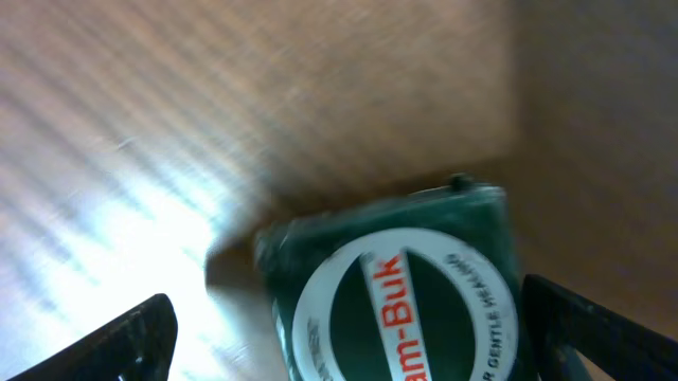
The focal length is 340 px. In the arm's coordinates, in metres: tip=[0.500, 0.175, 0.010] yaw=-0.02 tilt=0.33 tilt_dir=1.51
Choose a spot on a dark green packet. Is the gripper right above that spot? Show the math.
Dark green packet: pixel (392, 274)
Where the gripper would land: (335, 315)
Error right in the picture ~ 0.014 m
Error up in the picture ~ 0.014 m
Picture right, in the arm's axes = (cos(yaw), sin(yaw)) = (cos(-0.02), sin(-0.02)) = (1.000, -0.020)
Picture up, in the arm's axes = (-sin(yaw), cos(yaw)) = (0.020, 1.000)
Move = error right * picture right + error up * picture up = 0.014 * (1.000, -0.020) + 0.014 * (0.020, 1.000) = (0.014, 0.014) m
Goal = tip + move = (0.500, 0.175) + (0.014, 0.014) = (0.514, 0.189) m
Distance to move = sqrt(0.014**2 + 0.014**2) = 0.01980 m
Lined up (within 0.02 m)? 0.01980 < 0.02, so yes
